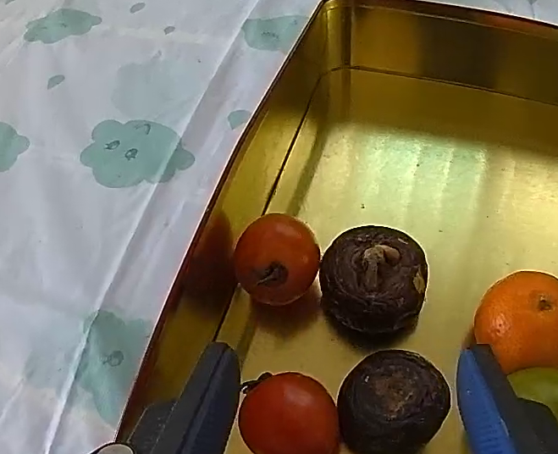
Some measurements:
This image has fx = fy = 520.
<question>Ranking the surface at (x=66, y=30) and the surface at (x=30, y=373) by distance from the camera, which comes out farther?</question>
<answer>the surface at (x=66, y=30)</answer>
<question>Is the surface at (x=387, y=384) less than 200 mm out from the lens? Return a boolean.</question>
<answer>true</answer>
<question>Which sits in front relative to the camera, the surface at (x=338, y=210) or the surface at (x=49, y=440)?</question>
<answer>the surface at (x=49, y=440)</answer>
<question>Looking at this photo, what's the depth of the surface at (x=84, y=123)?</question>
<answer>277 mm</answer>
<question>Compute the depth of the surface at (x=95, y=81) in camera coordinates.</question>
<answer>298 mm</answer>
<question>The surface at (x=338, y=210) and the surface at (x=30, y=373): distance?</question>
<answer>149 mm</answer>
